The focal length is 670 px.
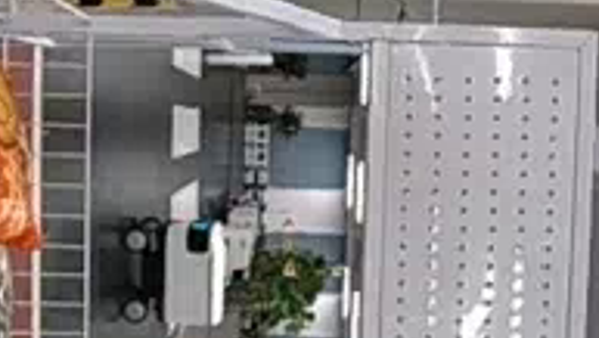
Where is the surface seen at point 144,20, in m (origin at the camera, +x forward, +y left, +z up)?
(0.554, 0.130, 0.124)

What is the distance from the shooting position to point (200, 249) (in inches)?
53.90

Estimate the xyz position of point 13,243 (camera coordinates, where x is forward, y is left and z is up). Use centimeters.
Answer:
(52.1, 22.8, -5.9)

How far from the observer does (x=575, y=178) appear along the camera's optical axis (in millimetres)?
590

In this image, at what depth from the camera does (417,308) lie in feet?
1.928

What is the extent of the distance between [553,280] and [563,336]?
0.050 m

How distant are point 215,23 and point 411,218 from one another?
0.237 metres

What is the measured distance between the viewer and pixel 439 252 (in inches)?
23.11

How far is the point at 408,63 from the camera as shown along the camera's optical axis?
579 mm

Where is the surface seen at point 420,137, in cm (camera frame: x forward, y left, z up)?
(58.2, -10.2, 2.6)

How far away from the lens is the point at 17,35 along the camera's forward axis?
22.54 inches

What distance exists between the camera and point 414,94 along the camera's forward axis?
0.580 metres

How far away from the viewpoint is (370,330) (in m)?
0.585

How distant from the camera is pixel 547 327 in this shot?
0.596m
